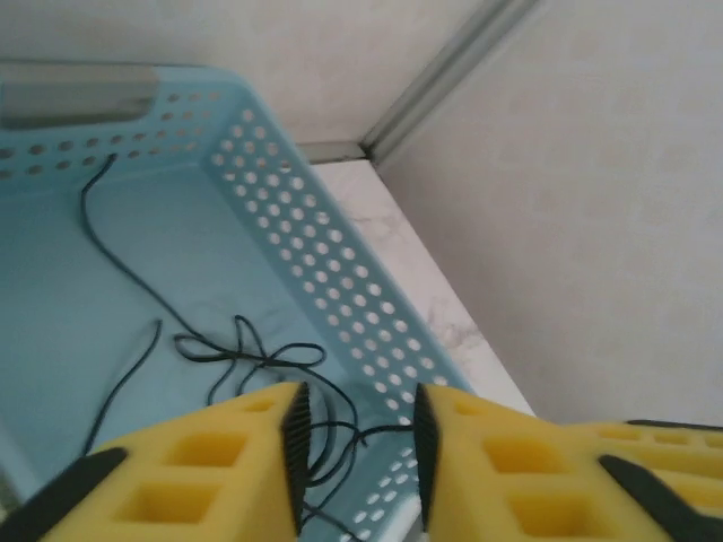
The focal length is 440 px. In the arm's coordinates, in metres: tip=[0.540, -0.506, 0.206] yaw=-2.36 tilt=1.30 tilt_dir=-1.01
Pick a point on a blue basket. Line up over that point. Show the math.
Blue basket: at (282, 215)
Spot straight below the gripper: (133, 529)
Error right in the picture ≈ 0.026 m
Error up in the picture ≈ 0.195 m
Picture right, in the arm's axes = (cos(yaw), sin(yaw)) = (cos(-2.36), sin(-2.36)) = (-0.710, -0.704)
Picture up, in the arm's axes = (-sin(yaw), cos(yaw)) = (0.704, -0.710)
Move = error right * picture right + error up * picture up = 0.026 * (-0.710, -0.704) + 0.195 * (0.704, -0.710) = (0.119, -0.157) m
Goal = tip + move = (0.540, -0.506) + (0.119, -0.157) = (0.659, -0.663) m
Distance to move = sqrt(0.119^2 + (-0.157)^2) = 0.197 m
Lined up before the move (within 0.02 m)? 0.197 >= 0.02, so no
